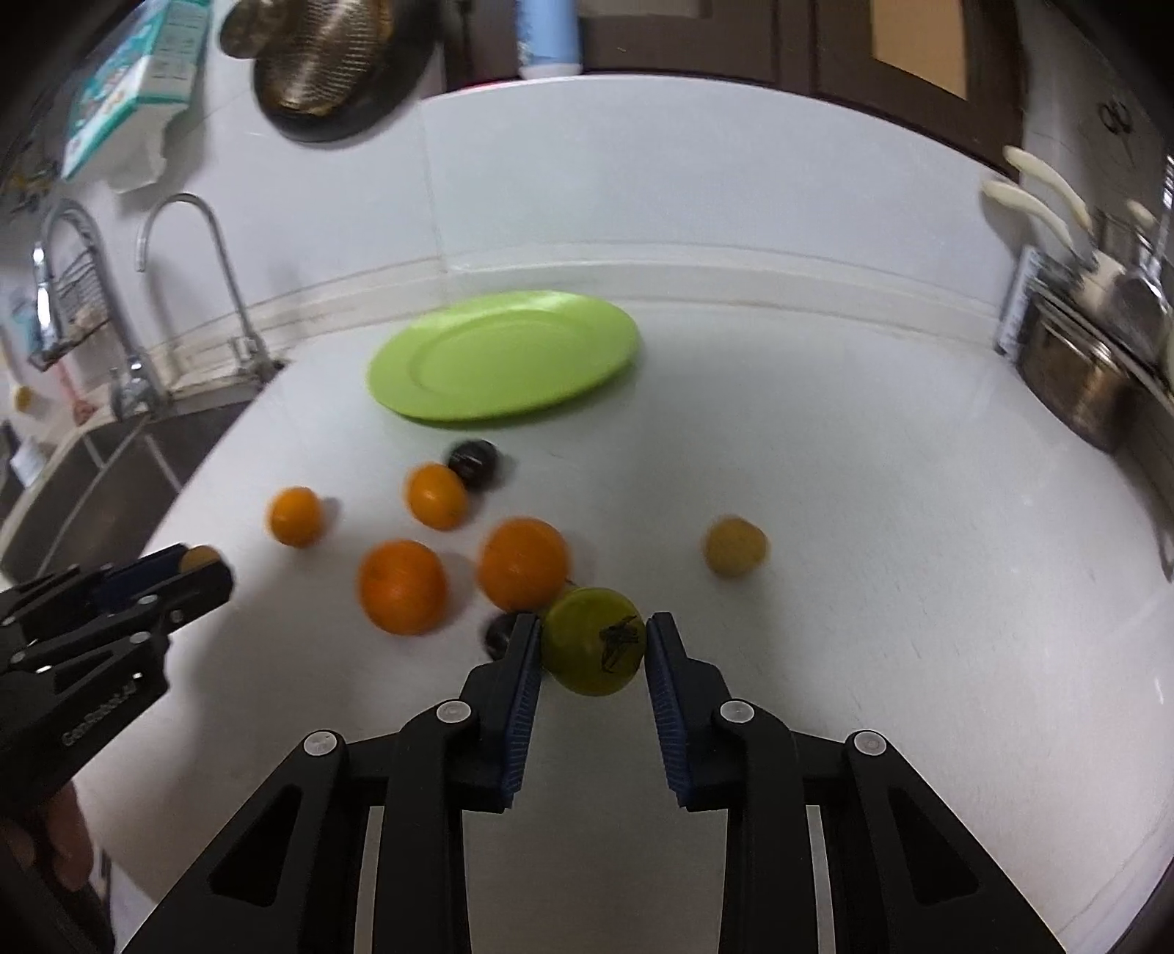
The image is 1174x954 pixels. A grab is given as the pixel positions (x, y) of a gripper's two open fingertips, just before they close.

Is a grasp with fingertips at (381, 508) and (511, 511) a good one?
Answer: Yes

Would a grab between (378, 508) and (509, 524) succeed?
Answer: Yes

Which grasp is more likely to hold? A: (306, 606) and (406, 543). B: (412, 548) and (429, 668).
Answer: B

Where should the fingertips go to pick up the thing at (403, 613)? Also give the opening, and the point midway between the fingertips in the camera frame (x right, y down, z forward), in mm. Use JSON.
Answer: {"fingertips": [[357, 641], [468, 568]], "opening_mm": 62, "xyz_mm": [-80, 45, 186]}

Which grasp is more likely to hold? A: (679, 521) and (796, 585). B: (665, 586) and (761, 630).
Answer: A

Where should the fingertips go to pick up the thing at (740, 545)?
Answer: [[707, 610], [751, 517]]

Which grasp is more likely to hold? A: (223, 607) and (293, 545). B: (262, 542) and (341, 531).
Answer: B

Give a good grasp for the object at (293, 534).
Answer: [[266, 556], [340, 499]]

